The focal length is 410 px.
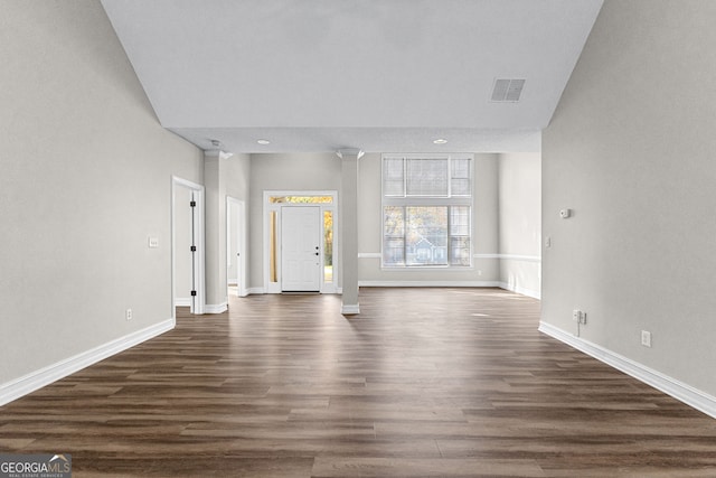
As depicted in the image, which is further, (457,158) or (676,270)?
(457,158)

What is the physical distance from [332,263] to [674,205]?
7.15 m

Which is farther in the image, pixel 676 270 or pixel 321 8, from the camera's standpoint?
pixel 321 8

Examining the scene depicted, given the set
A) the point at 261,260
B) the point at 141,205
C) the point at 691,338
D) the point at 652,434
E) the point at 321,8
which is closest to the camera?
the point at 652,434

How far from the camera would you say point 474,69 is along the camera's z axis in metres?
4.61

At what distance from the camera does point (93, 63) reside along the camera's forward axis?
3.98 m

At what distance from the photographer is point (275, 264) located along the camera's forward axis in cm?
959

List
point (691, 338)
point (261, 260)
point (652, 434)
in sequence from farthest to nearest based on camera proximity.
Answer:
point (261, 260)
point (691, 338)
point (652, 434)

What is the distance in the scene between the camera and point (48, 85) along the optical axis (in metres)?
3.42

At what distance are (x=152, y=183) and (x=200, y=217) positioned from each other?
5.22ft

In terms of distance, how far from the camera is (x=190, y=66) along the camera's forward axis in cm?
463

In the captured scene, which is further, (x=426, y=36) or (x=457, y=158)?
(x=457, y=158)

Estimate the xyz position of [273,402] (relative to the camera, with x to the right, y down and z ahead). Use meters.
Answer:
(-0.61, 1.18, 2.97)

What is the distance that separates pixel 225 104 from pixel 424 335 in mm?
3764

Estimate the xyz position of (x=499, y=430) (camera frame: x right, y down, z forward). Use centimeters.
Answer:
(86, 117, 252)

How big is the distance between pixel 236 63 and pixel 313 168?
4974mm

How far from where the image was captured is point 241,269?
9.03 meters

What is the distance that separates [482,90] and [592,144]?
4.47 ft

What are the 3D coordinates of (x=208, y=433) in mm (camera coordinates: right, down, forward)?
(-897, 1170, 2477)

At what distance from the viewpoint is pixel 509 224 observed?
32.5 feet

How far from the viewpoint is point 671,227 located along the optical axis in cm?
312

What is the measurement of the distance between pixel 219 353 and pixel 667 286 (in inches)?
162

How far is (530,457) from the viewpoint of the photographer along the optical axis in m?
2.20
